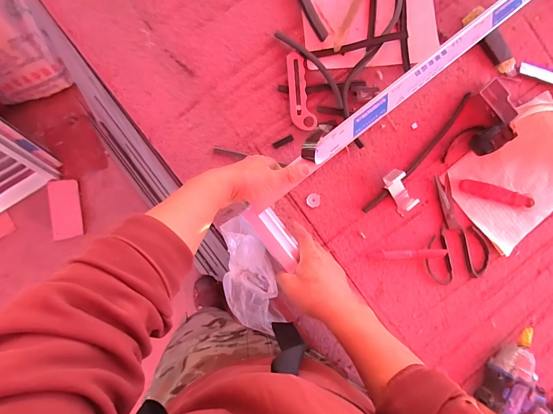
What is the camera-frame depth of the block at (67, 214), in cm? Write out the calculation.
Edge pixels: (61, 179), (69, 238)
Physical span across the line of sight ≈ 21.6 cm
Span in the image = √((69 - 61)² + (238 - 179)²) = 60 px
Focal length ≈ 320 px
Distance = focal length × physical span / span in the image = 320 × 21.6 / 60 = 115.2 cm
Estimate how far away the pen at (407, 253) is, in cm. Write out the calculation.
Edge pixels: (367, 255), (447, 253)
Physical span across the line of sight ≈ 14.0 cm
Span in the image = √((447 - 367)² + (255 - 253)²) = 80 px
Distance = focal length × physical span / span in the image = 320 × 14.0 / 80 = 56.0 cm
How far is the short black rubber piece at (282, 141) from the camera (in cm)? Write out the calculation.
Edge pixels: (272, 146), (293, 136)
Physical span across the line of sight ≈ 3.8 cm
Span in the image = √((293 - 272)² + (146 - 136)²) = 23 px
Distance = focal length × physical span / span in the image = 320 × 3.8 / 23 = 52.9 cm
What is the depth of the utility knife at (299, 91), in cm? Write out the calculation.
Edge pixels: (290, 52), (308, 131)
Physical span across the line of sight ≈ 13.5 cm
Span in the image = √((308 - 290)² + (131 - 52)²) = 81 px
Distance = focal length × physical span / span in the image = 320 × 13.5 / 81 = 53.3 cm
